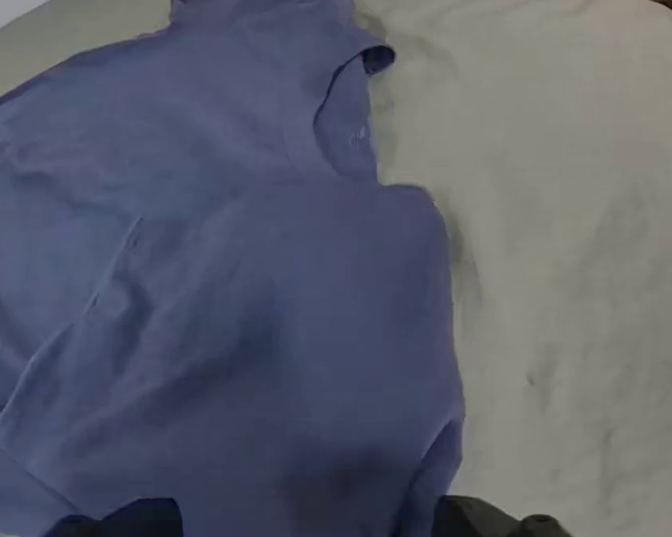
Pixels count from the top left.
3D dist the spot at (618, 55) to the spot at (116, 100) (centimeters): 42.0
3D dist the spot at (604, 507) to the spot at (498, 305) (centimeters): 9.5
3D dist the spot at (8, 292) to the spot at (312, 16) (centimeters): 31.9
